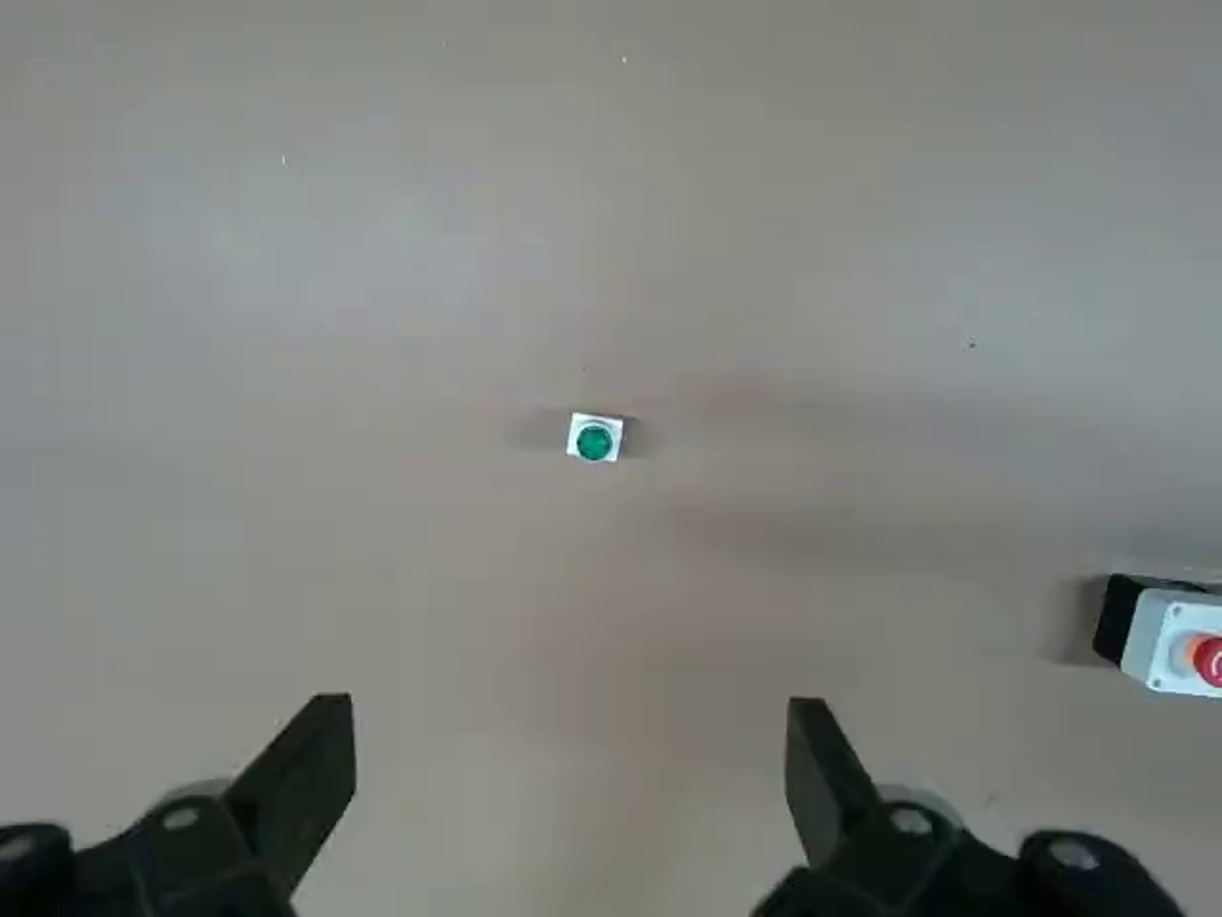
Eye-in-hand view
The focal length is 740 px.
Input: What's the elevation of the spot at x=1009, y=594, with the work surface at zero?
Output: 0.0 centimeters.
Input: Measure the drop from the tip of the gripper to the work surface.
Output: 42.9 centimeters.
